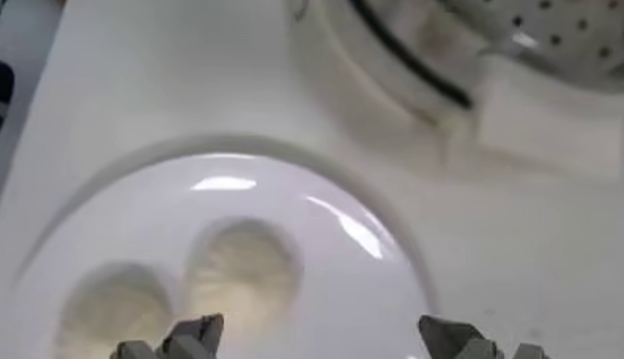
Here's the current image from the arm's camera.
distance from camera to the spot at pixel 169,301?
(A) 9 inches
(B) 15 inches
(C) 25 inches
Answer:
B
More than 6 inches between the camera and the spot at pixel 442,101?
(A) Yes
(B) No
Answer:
A
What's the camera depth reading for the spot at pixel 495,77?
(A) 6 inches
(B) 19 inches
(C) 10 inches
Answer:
C
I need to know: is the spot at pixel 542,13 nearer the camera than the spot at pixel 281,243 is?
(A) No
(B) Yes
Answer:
B
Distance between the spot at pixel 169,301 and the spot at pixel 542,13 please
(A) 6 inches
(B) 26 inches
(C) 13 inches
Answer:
C
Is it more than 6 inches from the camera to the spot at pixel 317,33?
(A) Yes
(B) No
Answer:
A
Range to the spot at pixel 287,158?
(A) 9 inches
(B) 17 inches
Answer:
B
